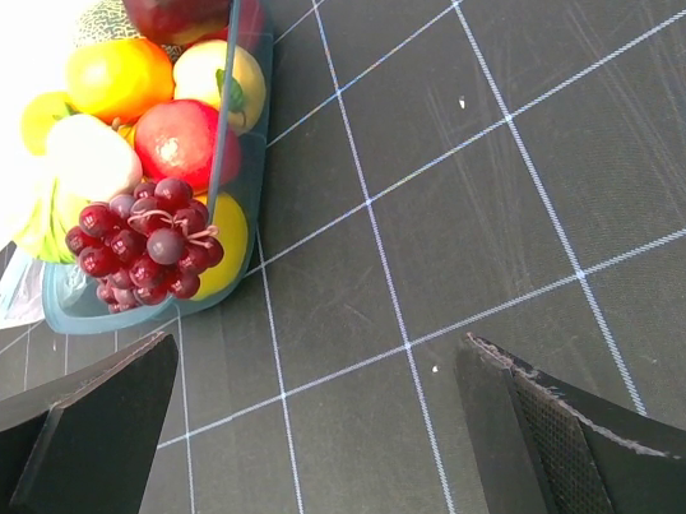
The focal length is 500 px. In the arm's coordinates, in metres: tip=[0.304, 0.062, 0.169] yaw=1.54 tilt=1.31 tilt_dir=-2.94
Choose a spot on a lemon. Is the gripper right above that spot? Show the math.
Lemon: at (231, 218)
Where the gripper would land: (504, 400)
Gap right in the picture: about -0.166 m
Gap up in the picture: about 0.139 m
Picture right, in the arm's axes = (cos(yaw), sin(yaw)) = (cos(1.54), sin(1.54)) = (0.031, 1.000)
Picture up, in the arm's axes = (-sin(yaw), cos(yaw)) = (-1.000, 0.031)
Move = gap right * picture right + gap up * picture up = -0.166 * (0.031, 1.000) + 0.139 * (-1.000, 0.031) = (-0.144, -0.162) m
New position = tip + move = (0.304, 0.062) + (-0.144, -0.162) = (0.160, -0.100) m
Length of the move = sqrt((-0.144)^2 + (-0.162)^2) = 0.217 m
Lined up (within 0.02 m)? 0.217 >= 0.02, so no
